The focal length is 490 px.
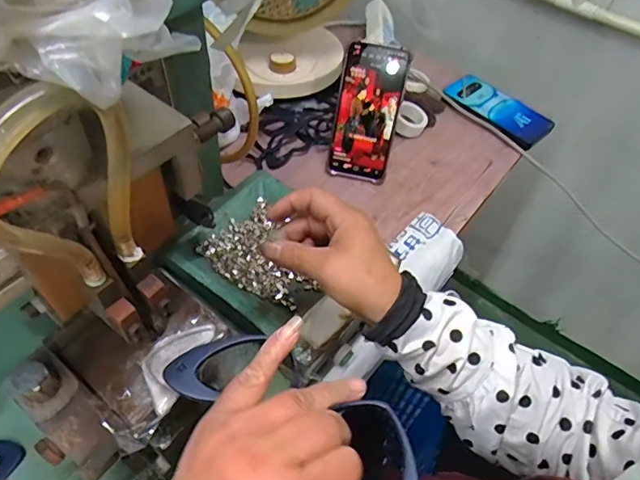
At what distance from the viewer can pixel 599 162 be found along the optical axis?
94.9cm

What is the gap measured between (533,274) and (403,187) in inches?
29.07

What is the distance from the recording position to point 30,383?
258mm

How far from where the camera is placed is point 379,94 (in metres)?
0.59

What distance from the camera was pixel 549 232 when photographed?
1083 mm

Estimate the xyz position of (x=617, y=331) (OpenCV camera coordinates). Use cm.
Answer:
(73.5, 22.7, 121.8)

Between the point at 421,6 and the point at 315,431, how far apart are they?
967 millimetres

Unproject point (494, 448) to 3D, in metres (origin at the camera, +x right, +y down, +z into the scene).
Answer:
(0.131, 0.156, 0.368)

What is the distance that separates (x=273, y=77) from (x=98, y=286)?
0.53 metres

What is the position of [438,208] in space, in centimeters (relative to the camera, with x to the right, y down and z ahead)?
(15.4, -4.2, 63.4)

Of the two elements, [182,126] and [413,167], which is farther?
[413,167]

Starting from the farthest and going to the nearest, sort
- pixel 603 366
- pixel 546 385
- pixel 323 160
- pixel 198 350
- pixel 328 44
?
pixel 603 366 → pixel 328 44 → pixel 323 160 → pixel 546 385 → pixel 198 350

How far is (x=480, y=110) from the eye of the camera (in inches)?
29.20

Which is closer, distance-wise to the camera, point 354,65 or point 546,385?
point 546,385

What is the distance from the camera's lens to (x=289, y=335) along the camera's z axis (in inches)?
10.21

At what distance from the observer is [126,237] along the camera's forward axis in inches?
8.55

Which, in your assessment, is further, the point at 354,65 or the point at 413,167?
the point at 413,167

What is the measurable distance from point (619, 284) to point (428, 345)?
955 mm

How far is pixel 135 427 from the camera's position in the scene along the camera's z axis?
27.0 centimetres

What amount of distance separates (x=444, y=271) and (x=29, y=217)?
0.49 meters

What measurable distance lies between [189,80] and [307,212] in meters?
0.15

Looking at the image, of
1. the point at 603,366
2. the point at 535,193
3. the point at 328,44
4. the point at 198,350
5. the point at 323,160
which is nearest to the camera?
the point at 198,350

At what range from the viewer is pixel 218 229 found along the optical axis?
0.50 meters
